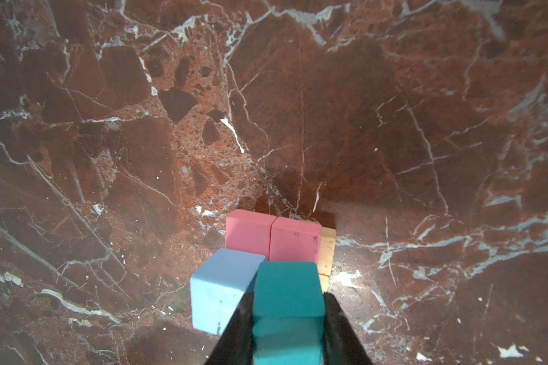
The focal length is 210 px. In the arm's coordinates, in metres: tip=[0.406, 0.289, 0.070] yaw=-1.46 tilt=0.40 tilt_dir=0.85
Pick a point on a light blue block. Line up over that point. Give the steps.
Light blue block: pixel (223, 279)
Where the gripper would land: (283, 302)
Gap right in the image ≈ -0.030 m
Gap up in the image ≈ 0.007 m
Image right, in the arm's axes = (cos(yaw), sin(yaw)) = (cos(-1.46), sin(-1.46)) = (0.111, -0.994)
Image up, in the arm's axes = (-sin(yaw), cos(yaw)) = (0.994, 0.111)
Move = gap right × image right + gap up × image up = -0.030 × (0.111, -0.994) + 0.007 × (0.994, 0.111) = (0.004, 0.031) m
Target = tip + move = (0.406, 0.289) + (0.004, 0.031) = (0.410, 0.320) m
Distance to move = √(0.004² + 0.031²) = 0.031 m
Lined up to begin with (within 0.02 m)? 0.031 ≥ 0.02, so no
